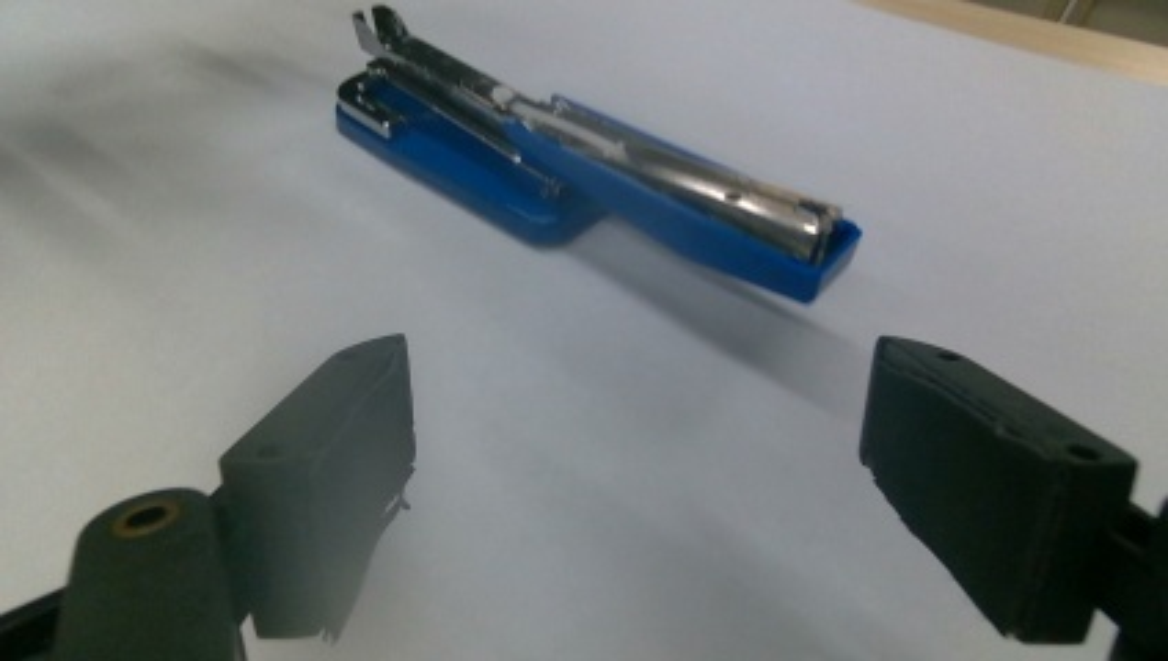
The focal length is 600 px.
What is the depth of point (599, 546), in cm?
13.5
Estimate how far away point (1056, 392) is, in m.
0.157
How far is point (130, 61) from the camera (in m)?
0.306
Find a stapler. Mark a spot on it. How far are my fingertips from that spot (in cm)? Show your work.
Where the fingertips would meet: at (630, 364), depth ≈ 11.2 cm
Stapler: at (549, 166), depth ≈ 19.2 cm
Ahead = object depth - fingertip depth = 19.2 - 11.2 = 8.0 cm
Right of the fingertips ≈ -2.0 cm
Down from the fingertips ≈ -5.9 cm
Total distance = √(ahead² + right² + down²) = √(8.0² + (-2.0)² + (-5.9)²) = 10.1 cm
